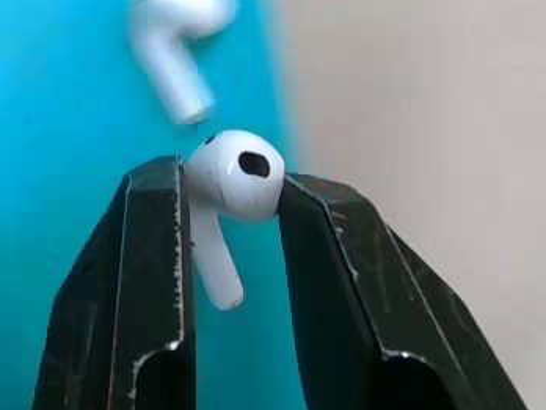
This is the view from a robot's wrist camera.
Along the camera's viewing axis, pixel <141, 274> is 6.8 centimetres out.
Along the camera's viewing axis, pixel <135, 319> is 6.4 centimetres out.
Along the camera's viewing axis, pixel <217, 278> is 10.9 centimetres out.
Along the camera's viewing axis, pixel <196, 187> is 10.2 centimetres out.
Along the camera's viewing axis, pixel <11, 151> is 10.9 centimetres out.
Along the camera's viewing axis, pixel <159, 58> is 11.4 centimetres out.
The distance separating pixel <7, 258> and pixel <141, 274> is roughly 5.1 centimetres.
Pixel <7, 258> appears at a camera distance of 10.8 centimetres.
